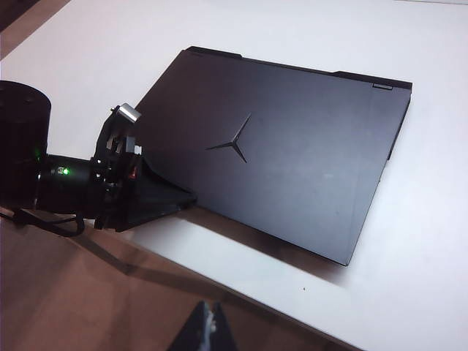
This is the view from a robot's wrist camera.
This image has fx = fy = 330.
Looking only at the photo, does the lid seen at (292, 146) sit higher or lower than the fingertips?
The lid seen at (292, 146) is higher in the photo.
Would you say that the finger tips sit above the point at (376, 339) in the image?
Yes.
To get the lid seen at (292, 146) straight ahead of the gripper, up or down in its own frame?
In the gripper's own frame, the vertical direction toward the lid seen at (292, 146) is down.
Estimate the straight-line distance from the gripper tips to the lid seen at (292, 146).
The gap between the jaw tips and the lid seen at (292, 146) is about 0.329 m.
